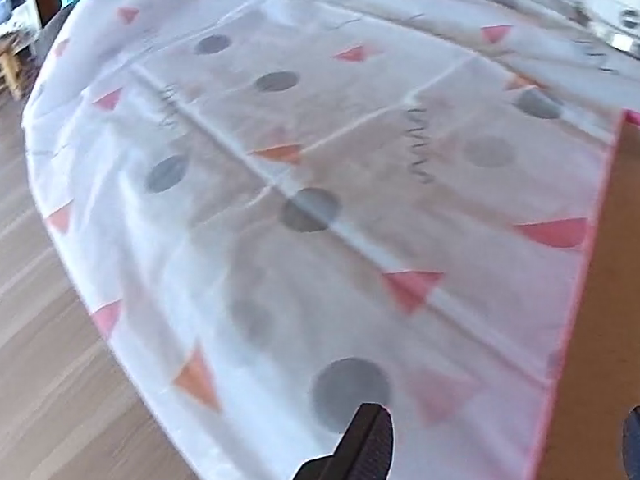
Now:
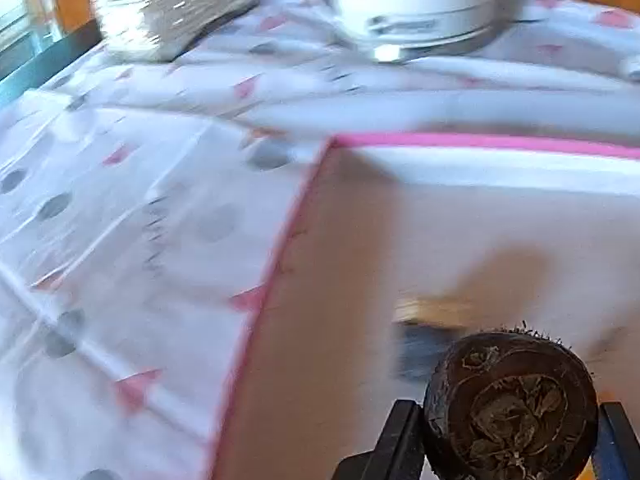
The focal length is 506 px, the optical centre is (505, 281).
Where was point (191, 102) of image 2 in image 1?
[434, 27]
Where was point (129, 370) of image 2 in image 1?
[401, 265]
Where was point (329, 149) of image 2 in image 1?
[623, 121]
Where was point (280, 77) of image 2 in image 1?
[532, 34]
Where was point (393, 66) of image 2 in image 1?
[637, 60]
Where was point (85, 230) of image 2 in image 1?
[325, 114]
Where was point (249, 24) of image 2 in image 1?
out of view
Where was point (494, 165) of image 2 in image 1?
out of view
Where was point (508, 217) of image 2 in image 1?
out of view
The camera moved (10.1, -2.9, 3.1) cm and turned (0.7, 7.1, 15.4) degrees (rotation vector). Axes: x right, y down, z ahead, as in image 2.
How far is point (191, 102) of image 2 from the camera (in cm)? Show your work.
Match in image 1: (434, 27)
Lens distortion: too large to triangulate
Depth by eye ≈ 33.8 cm
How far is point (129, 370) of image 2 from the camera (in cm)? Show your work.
Match in image 1: (401, 265)
Lens distortion: too large to triangulate
Depth by eye ≈ 18.3 cm
